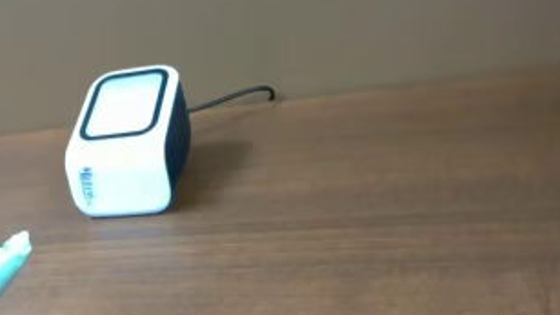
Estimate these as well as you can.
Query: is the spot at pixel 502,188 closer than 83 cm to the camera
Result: yes
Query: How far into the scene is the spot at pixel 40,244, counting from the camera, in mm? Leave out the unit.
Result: 470
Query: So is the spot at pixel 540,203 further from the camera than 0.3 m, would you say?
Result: yes
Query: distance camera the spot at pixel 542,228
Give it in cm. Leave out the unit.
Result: 39.2
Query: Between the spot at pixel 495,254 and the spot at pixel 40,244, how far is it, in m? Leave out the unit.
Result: 0.340
